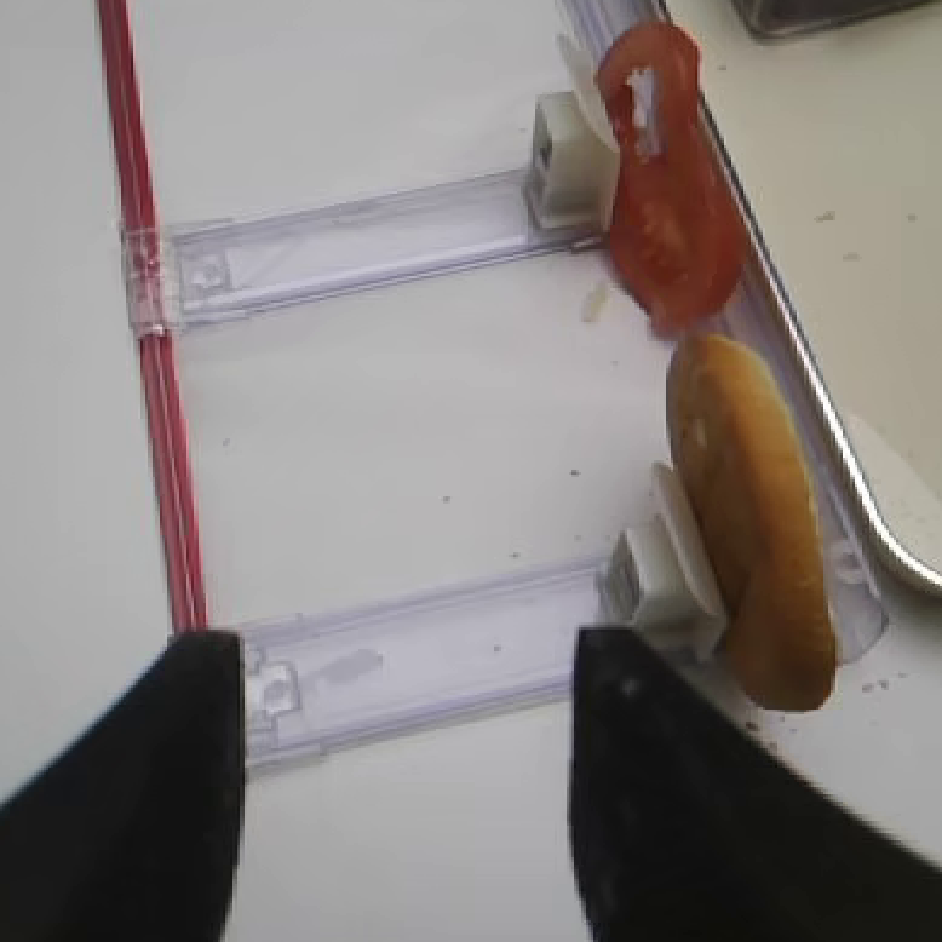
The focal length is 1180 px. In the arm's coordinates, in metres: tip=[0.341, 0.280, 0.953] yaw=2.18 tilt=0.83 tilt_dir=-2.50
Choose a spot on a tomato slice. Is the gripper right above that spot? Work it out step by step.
Tomato slice: at (674, 236)
Going straight down, the gripper lands at: (422, 898)
Error right in the image ≈ 0.078 m
Error up in the image ≈ 0.181 m
Image right, in the arm's axes = (cos(yaw), sin(yaw)) = (cos(2.18), sin(2.18)) = (-0.572, 0.820)
Image up, in the arm's axes = (-sin(yaw), cos(yaw)) = (-0.820, -0.572)
Move = error right * image right + error up * image up = 0.078 * (-0.572, 0.820) + 0.181 * (-0.820, -0.572) = (-0.193, -0.040) m
Target = tip + move = (0.341, 0.280) + (-0.193, -0.040) = (0.148, 0.240) m
Length of the move = sqrt((-0.193)^2 + (-0.040)^2) = 0.197 m
Lined up (within 0.02 m)? 0.197 >= 0.02, so no
